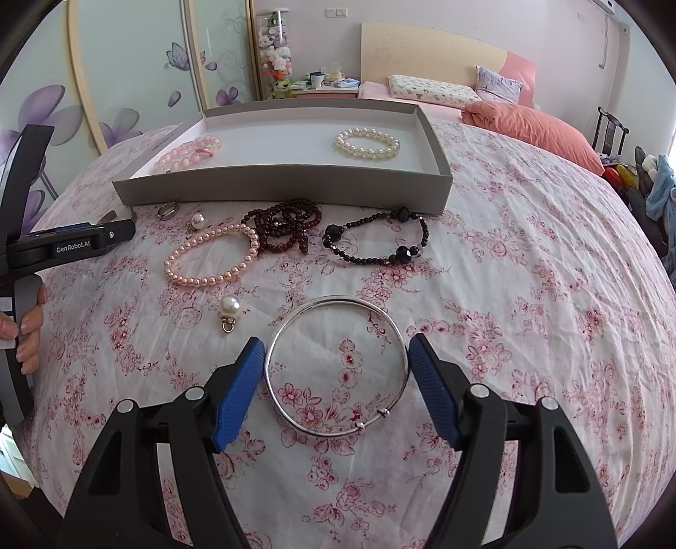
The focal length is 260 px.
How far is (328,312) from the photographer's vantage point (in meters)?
0.136

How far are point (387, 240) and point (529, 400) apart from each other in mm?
132

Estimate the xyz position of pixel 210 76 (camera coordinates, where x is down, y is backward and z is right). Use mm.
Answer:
(-1232, -1123, -791)

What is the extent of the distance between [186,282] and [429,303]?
5.74 inches

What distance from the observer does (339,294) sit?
14.2 cm

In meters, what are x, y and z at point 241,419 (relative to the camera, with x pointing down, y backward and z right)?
(0.051, -0.078, -0.034)

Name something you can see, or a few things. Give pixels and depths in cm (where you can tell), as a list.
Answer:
- pink pearl bracelet (211, 281)
- thin silver bangle (338, 300)
- box (279, 190): 18.3 cm
- ring (168, 209)
- pearl pendant (230, 306): 12.9 cm
- black bead bracelet (334, 237)

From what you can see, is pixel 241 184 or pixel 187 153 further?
pixel 187 153

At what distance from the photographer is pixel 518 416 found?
0.060 metres

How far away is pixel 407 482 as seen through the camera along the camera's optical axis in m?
0.081

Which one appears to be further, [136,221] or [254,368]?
[136,221]

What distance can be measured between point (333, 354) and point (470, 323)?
7.7cm

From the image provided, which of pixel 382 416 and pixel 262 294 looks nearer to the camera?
pixel 382 416

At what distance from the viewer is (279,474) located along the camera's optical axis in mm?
85

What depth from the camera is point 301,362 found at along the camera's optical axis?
0.390 feet

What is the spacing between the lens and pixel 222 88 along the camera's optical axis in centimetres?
129.3

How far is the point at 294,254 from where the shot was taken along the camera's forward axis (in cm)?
16.1

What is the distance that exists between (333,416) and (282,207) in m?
0.142
